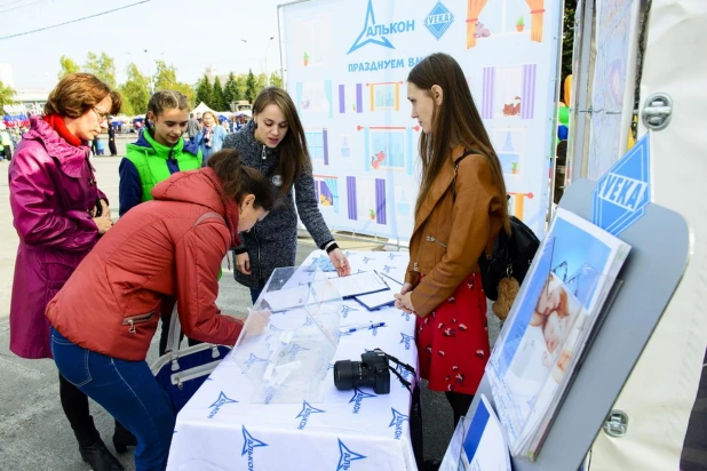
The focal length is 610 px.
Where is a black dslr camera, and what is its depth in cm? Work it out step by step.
Location: (364, 373)
Endpoints: (334, 375), (389, 369)
Apparent size = √((389 - 334)² + (375 - 369)²) = 55 px
True size ≈ 16.9 cm
Depth = focal length · true size / apparent size = 610 · 16.9 / 55 = 187.4 cm
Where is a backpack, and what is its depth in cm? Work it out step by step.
Location: (505, 250)
Endpoints: (476, 151), (518, 284)
Apparent size = √((518 - 476)² + (284 - 151)²) = 139 px
True size ≈ 48.3 cm
Depth = focal length · true size / apparent size = 610 · 48.3 / 139 = 212.0 cm
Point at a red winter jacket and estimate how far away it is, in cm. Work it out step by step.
Location: (153, 271)
Endpoints: (78, 344), (224, 200)
Apparent size = √((224 - 78)² + (344 - 200)²) = 205 px
True size ≈ 66.0 cm
Depth = focal length · true size / apparent size = 610 · 66.0 / 205 = 196.4 cm
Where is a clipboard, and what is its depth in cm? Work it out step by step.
Location: (359, 284)
Endpoints: (334, 286), (386, 282)
Apparent size = √((386 - 334)² + (286 - 282)²) = 52 px
True size ≈ 23.4 cm
Depth = focal length · true size / apparent size = 610 · 23.4 / 52 = 274.5 cm
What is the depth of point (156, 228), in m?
1.965
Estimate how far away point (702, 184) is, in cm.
132.4
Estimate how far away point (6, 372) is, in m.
3.652
